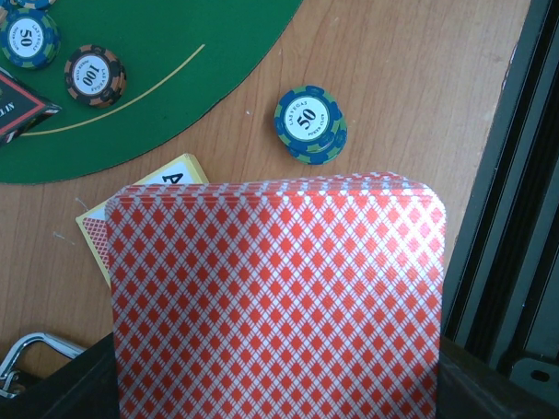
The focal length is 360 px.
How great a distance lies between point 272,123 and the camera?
242 millimetres

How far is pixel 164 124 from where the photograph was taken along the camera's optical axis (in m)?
0.25

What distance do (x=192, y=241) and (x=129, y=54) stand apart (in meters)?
0.23

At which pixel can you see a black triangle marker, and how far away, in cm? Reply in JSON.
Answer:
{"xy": [6, 112], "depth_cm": 24.9}

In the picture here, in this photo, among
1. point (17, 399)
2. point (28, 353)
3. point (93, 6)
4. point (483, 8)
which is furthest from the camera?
point (28, 353)

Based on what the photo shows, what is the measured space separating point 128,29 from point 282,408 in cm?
26.3

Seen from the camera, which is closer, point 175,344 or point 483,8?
point 175,344

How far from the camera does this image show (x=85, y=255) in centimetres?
26.4

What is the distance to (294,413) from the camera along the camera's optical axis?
71mm

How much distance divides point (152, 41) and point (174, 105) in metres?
0.05

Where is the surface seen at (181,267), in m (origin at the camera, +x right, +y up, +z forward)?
(-0.018, -0.011, 0.067)

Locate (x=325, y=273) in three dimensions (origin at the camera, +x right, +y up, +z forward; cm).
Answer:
(0.9, -1.2, 6.7)

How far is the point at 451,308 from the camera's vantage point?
26.0 cm

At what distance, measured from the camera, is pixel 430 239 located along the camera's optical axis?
0.07m

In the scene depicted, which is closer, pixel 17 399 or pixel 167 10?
pixel 17 399

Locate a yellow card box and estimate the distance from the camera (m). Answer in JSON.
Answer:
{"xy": [186, 168], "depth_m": 0.230}

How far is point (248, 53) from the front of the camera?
0.785ft

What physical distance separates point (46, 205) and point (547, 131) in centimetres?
35.5

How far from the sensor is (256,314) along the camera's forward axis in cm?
6.8
